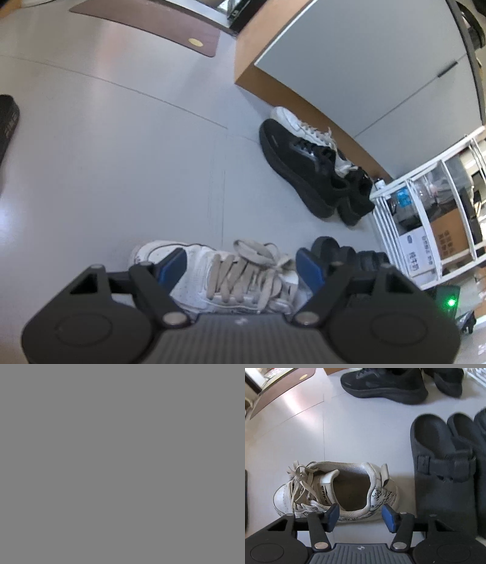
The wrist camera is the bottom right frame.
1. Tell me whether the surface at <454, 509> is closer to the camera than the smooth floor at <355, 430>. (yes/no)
Yes
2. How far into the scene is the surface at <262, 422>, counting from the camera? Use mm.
530 mm
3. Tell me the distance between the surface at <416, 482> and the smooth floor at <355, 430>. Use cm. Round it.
20 cm
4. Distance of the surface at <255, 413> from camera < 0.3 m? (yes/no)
No
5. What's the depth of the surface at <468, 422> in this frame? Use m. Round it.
0.24 m
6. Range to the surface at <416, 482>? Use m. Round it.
0.23 m
